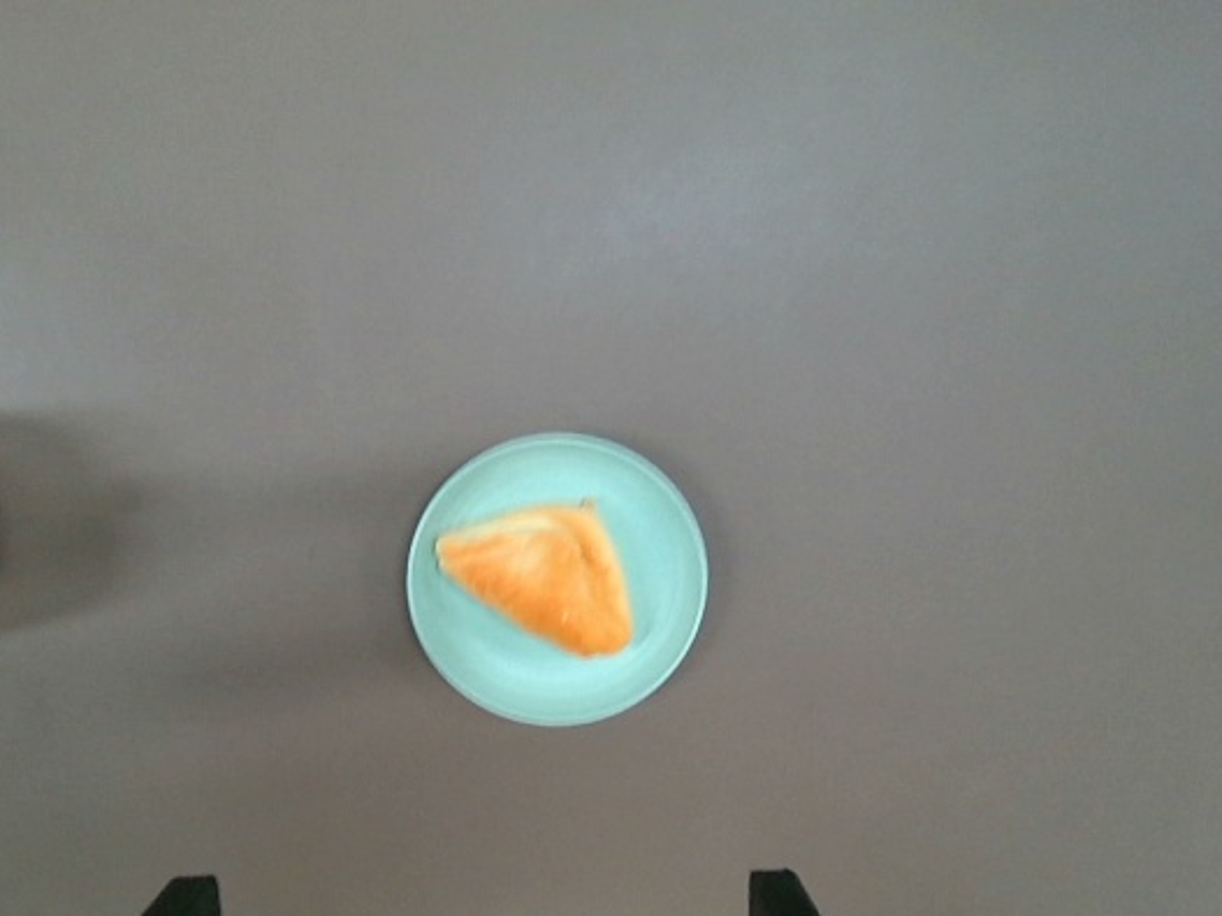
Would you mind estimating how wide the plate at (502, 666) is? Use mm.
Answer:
201 millimeters.
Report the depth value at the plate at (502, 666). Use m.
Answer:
0.621 meters.
